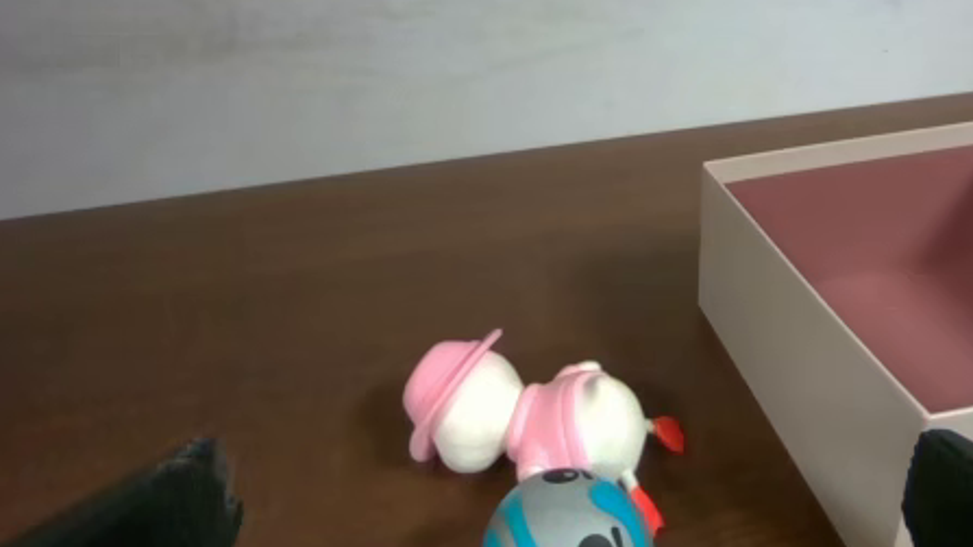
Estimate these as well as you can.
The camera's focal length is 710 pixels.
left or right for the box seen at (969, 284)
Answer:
Right.
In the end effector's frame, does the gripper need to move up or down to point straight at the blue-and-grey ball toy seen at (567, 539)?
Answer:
Down.
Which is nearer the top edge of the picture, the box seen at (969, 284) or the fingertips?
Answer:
The box seen at (969, 284).
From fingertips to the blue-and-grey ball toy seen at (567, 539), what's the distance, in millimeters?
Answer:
Approximately 140 mm.
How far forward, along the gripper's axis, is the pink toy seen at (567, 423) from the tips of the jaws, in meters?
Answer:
Approximately 0.149 m.
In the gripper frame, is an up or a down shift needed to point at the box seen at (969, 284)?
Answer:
Down.
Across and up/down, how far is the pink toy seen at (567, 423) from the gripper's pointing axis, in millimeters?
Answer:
Left 4 mm; down 126 mm.
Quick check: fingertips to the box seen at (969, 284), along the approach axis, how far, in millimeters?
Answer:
Approximately 285 mm.
